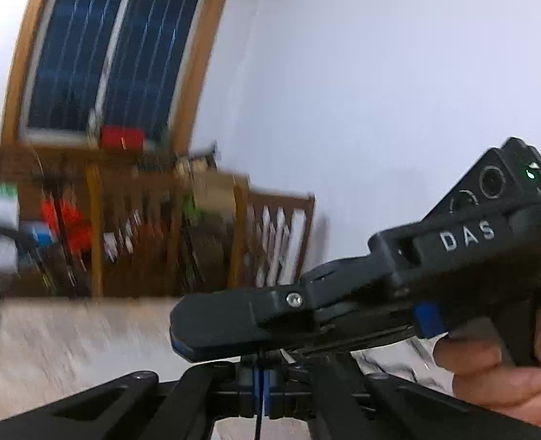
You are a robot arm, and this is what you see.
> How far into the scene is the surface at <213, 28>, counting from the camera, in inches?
approximately 91.7 in
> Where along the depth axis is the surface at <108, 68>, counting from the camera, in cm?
approximately 214.8 cm
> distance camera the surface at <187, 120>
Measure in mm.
approximately 2408 mm
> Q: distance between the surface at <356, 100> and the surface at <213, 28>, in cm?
approximately 139.2 cm
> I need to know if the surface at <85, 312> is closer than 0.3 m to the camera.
no
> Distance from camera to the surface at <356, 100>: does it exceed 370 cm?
no
